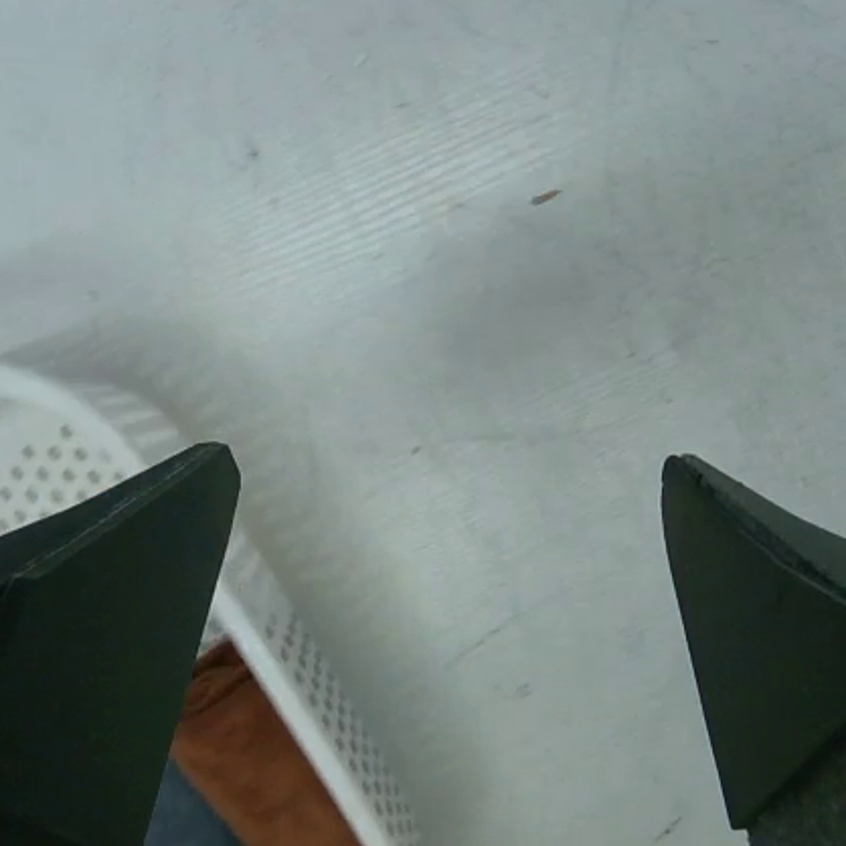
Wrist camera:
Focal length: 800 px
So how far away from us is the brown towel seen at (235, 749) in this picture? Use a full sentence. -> From the lens, the brown towel is about 13 inches away.
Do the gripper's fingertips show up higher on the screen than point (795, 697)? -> Yes.
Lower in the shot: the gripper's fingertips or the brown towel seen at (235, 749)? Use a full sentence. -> In the shot, the brown towel seen at (235, 749) appears lower than the gripper's fingertips.
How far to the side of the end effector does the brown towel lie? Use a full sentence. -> The lateral move that lines the hand up with the brown towel is 4 inches left.
